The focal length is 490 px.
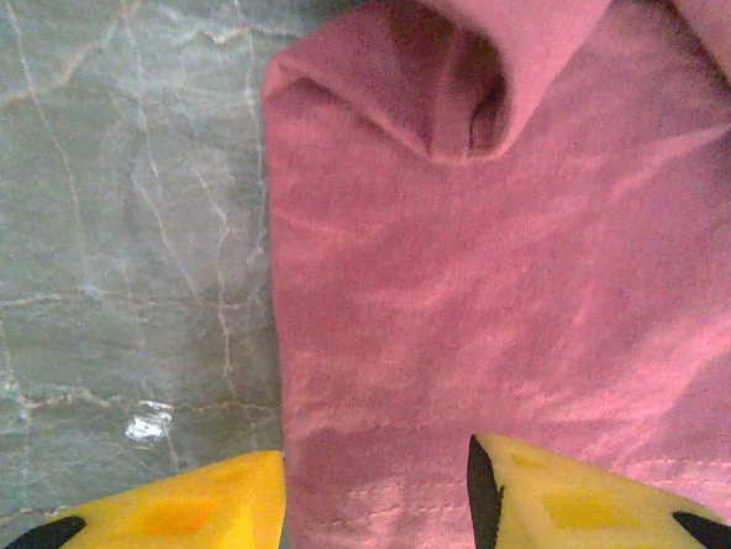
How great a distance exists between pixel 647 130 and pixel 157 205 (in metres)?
0.105

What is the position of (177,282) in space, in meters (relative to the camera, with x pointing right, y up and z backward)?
(-0.039, -0.002, -0.100)

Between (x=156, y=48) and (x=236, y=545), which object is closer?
(x=236, y=545)

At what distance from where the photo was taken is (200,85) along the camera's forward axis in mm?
93

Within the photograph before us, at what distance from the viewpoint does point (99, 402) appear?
0.103 m

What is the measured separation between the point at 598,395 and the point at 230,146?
0.331 feet

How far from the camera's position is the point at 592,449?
0.389 feet

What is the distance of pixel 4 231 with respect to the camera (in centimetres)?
9.4

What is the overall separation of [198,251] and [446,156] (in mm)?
54

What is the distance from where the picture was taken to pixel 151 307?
10.0cm

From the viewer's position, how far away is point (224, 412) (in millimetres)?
106

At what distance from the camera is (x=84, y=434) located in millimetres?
103

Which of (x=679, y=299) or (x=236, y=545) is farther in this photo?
(x=679, y=299)

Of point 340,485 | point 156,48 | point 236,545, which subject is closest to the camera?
point 236,545

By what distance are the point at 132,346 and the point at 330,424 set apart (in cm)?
4.5

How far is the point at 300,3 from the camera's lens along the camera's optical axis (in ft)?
0.305

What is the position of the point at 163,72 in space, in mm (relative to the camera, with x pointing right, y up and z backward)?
(-38, 38, -92)

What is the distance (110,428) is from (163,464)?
14 mm

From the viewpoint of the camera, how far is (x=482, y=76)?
3.57 inches

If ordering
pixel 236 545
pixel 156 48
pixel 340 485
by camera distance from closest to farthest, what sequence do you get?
pixel 236 545
pixel 156 48
pixel 340 485

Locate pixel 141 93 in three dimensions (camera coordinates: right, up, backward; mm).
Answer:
(-43, 34, -93)
